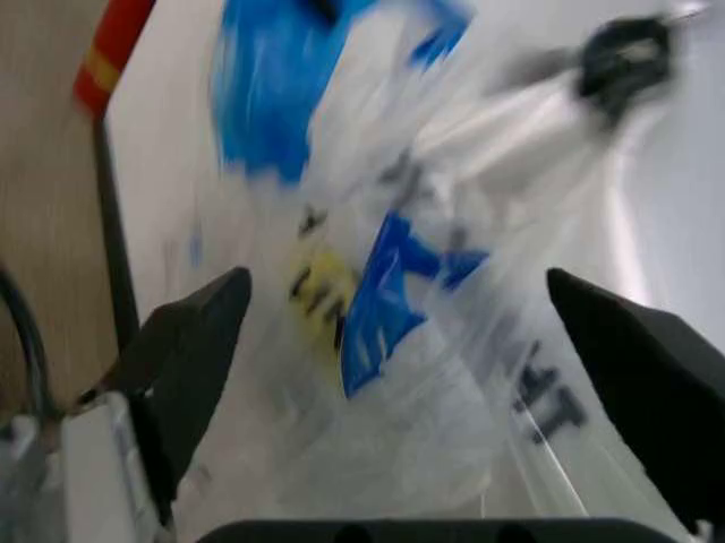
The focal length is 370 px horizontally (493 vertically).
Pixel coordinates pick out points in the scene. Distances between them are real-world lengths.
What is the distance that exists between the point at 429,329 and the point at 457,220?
6.4 centimetres

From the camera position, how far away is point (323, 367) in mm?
298

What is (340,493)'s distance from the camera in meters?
0.286

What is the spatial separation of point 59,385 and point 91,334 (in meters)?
0.082

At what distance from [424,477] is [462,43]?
274mm

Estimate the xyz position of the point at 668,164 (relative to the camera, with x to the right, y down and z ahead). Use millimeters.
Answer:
(193, -51, 227)

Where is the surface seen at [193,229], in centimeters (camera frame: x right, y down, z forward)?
(-23.2, -4.7, 51.4)

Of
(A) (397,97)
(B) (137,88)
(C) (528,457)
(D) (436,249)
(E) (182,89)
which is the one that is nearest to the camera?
(C) (528,457)

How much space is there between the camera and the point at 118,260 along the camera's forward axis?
620 mm

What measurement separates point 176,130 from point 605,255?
0.607 m

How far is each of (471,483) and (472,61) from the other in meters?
0.254

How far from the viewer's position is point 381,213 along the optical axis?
0.288 m

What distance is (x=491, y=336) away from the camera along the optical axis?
253 millimetres

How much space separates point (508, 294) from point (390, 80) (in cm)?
20.2

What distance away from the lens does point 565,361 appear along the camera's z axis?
222 mm

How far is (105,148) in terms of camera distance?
758 millimetres

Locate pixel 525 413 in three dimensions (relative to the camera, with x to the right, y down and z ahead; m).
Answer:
(0.104, 0.066, 0.230)

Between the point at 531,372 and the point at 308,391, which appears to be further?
the point at 308,391

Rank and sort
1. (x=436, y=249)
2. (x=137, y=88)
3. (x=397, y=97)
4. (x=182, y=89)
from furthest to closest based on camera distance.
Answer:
(x=137, y=88)
(x=182, y=89)
(x=397, y=97)
(x=436, y=249)

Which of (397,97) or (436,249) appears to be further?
(397,97)

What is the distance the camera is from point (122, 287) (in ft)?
1.944

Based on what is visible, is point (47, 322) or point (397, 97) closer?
point (397, 97)

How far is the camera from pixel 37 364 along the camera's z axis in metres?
0.463
